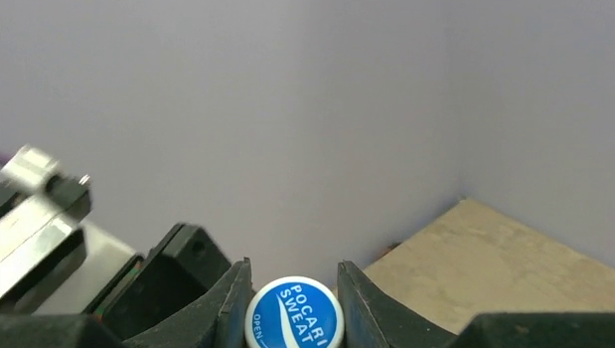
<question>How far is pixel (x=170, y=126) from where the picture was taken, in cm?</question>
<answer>62.8 centimeters</answer>
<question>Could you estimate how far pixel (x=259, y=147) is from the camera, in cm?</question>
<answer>71.2 centimeters</answer>
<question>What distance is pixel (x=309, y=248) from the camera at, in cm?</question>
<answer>84.3 centimeters</answer>
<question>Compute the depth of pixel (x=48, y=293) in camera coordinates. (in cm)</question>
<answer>18.0 centimeters</answer>
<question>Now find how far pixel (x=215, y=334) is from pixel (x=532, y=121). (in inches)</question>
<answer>31.4 inches</answer>
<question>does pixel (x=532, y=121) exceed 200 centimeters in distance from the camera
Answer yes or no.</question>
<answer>No</answer>
